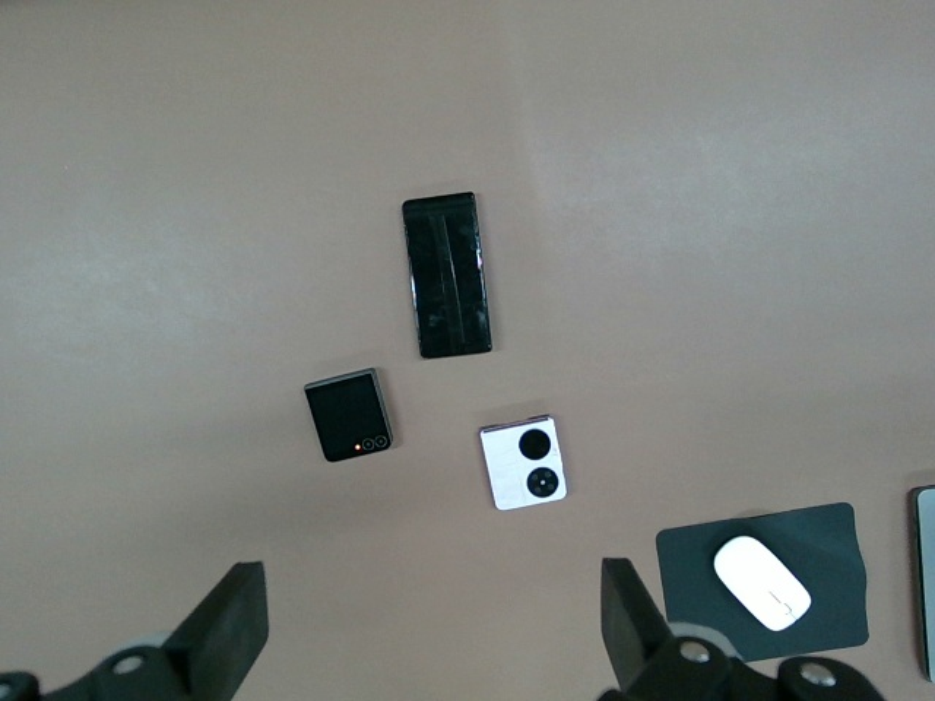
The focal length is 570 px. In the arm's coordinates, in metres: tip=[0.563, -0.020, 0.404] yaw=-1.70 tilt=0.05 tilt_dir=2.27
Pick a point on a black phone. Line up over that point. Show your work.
Black phone: at (443, 232)
Spot straight below the gripper: (475, 367)
Error right in the picture ~ -0.029 m
Error up in the picture ~ 0.133 m
Picture right, in the arm's axes = (cos(yaw), sin(yaw)) = (cos(-1.70), sin(-1.70)) = (-0.129, -0.992)
Picture up, in the arm's axes = (-sin(yaw), cos(yaw)) = (0.992, -0.129)
Move = error right * picture right + error up * picture up = -0.029 * (-0.129, -0.992) + 0.133 * (0.992, -0.129) = (0.136, 0.012) m
Goal = tip + move = (0.563, -0.020) + (0.136, 0.012) = (0.699, -0.008) m
Distance to move = sqrt(0.136**2 + 0.012**2) = 0.137 m
Lined up already (within 0.02 m)? 0.137 >= 0.02, so no
